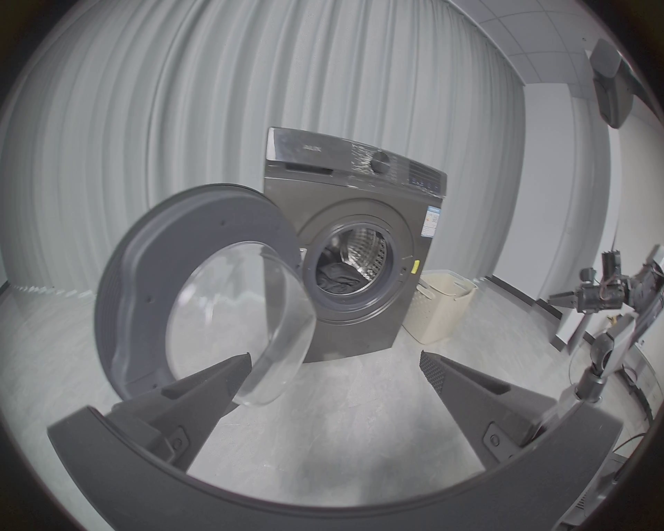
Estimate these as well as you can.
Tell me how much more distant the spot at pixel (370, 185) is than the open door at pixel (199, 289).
~276 millimeters.

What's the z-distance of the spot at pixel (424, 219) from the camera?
~571 millimeters.

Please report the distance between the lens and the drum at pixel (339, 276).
~722 millimeters.

